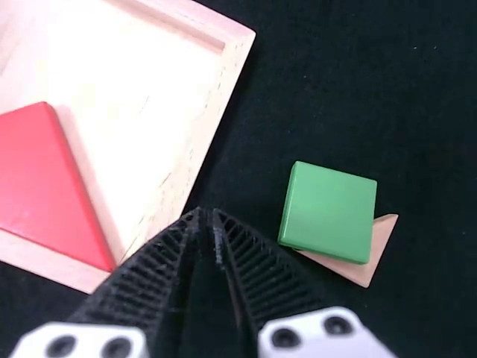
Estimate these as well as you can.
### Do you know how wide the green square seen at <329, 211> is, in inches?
1.4 in

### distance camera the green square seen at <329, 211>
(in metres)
0.134 m

